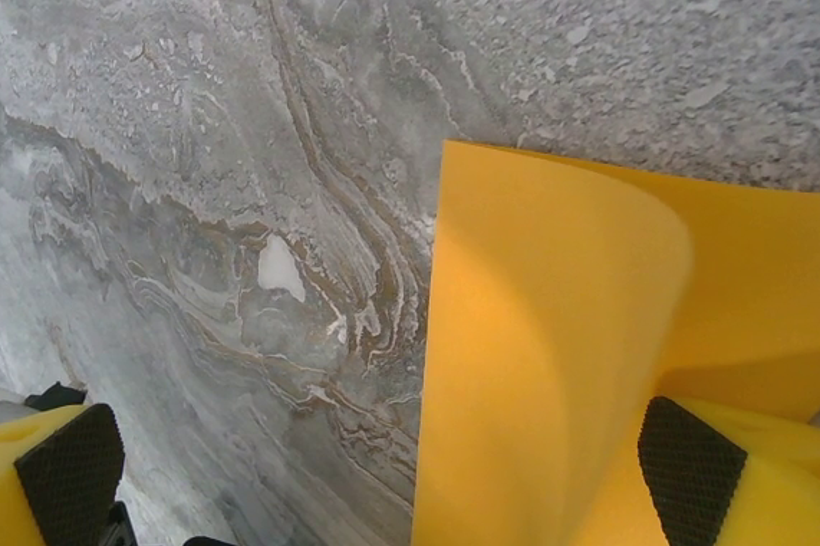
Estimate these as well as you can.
Operator question: how far should I jog the arm left/right and up/down to center on the orange-yellow paper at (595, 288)?
Options: right by 0.04 m, then up by 0.02 m | left by 0.04 m, then up by 0.02 m
-> right by 0.04 m, then up by 0.02 m
What distance is the orange-yellow paper from the camera at?
Options: 0.05 m | 0.10 m
-> 0.10 m
